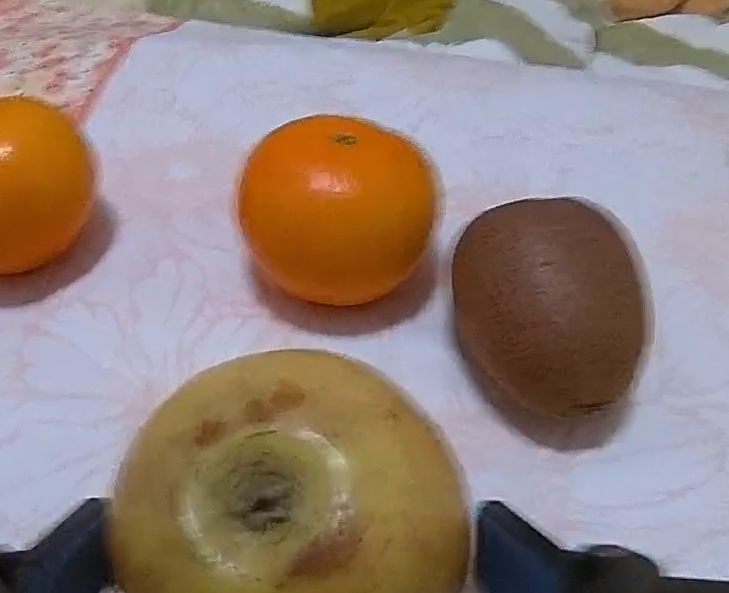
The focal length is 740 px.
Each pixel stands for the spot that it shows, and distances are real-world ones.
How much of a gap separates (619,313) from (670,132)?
14.6 cm

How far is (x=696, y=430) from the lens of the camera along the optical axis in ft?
0.643

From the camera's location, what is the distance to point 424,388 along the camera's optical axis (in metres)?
0.201

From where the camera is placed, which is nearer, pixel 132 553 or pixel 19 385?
pixel 132 553

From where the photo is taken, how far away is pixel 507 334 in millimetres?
181

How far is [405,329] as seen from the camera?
0.213 meters

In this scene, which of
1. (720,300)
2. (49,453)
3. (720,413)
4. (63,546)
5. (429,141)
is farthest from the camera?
(429,141)

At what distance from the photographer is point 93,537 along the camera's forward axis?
0.378 ft

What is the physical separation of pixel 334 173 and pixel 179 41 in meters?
0.164

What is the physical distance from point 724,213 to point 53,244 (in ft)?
0.762

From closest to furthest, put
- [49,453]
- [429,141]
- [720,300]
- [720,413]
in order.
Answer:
[49,453]
[720,413]
[720,300]
[429,141]

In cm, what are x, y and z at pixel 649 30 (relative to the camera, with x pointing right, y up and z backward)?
(31.4, 28.9, -74.2)

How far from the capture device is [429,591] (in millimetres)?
117

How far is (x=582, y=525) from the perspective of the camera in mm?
176

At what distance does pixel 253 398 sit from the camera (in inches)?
4.94

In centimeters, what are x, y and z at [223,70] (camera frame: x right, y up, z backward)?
(-5.7, 9.4, -29.7)

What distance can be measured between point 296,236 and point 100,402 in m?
0.069

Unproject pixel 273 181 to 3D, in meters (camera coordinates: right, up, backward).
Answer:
(-0.024, 0.031, -0.197)

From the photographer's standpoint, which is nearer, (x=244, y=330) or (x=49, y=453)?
(x=49, y=453)

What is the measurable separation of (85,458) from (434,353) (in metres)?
0.098

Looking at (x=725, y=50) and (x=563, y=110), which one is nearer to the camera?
(x=563, y=110)

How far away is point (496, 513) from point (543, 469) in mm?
66

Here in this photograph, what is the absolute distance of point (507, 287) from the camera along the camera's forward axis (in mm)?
183
